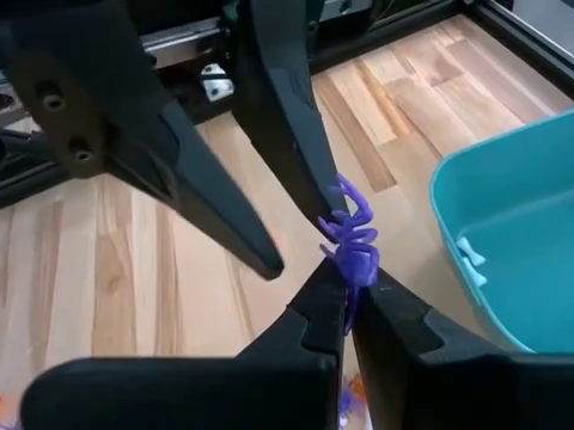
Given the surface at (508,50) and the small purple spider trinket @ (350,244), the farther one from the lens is the surface at (508,50).
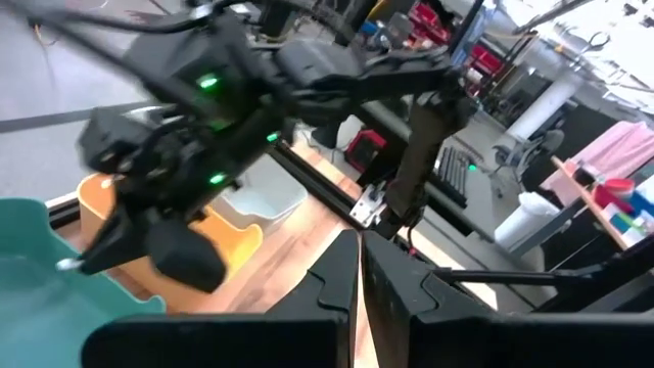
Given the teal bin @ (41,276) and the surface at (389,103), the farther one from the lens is the surface at (389,103).
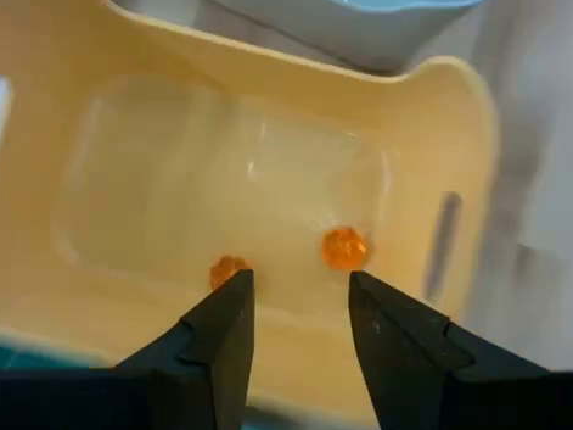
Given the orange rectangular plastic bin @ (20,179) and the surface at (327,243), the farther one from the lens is the surface at (327,243).
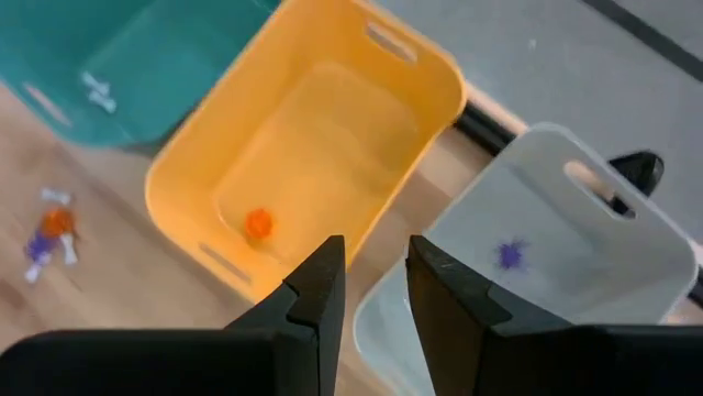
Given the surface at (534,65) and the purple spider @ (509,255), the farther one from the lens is the surface at (534,65).
